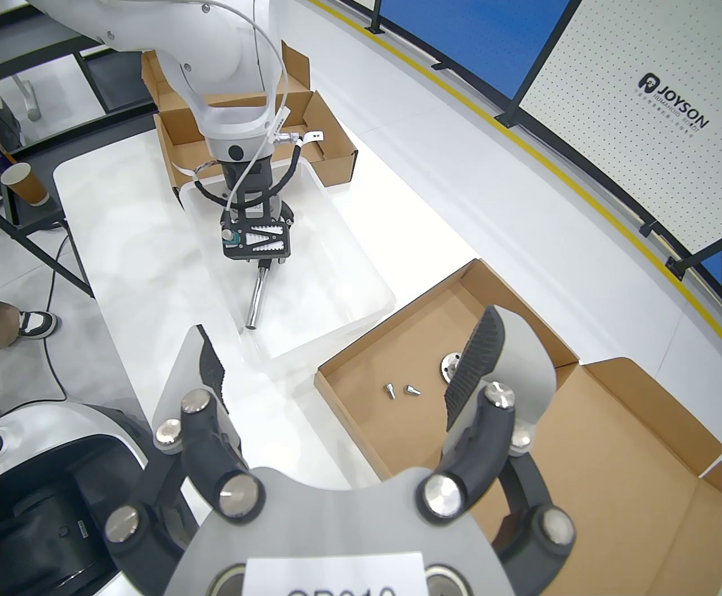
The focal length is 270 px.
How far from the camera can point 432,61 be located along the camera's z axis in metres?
2.02

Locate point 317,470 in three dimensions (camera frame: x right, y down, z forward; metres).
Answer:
(-0.040, 0.214, 0.323)

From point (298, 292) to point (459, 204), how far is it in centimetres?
133.0

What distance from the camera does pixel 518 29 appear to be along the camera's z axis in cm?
149.3

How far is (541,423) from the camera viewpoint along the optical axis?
1.029ft

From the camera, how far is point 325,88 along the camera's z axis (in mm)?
1790

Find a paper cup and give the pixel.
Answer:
(25, 184)

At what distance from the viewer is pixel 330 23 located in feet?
7.42

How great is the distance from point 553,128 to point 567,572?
7.379 feet

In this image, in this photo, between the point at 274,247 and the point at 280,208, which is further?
the point at 280,208

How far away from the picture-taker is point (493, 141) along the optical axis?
5.717 ft

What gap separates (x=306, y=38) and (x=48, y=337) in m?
2.63

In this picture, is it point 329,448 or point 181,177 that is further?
point 181,177

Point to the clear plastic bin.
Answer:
(361, 283)

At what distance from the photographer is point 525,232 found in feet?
4.68

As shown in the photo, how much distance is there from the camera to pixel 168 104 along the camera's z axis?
21.76 inches

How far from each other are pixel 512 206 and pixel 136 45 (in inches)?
67.93

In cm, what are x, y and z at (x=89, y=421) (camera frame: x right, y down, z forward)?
(-58.3, 28.4, 57.6)

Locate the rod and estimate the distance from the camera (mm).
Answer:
(256, 298), 406 mm

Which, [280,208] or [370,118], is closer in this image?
[280,208]
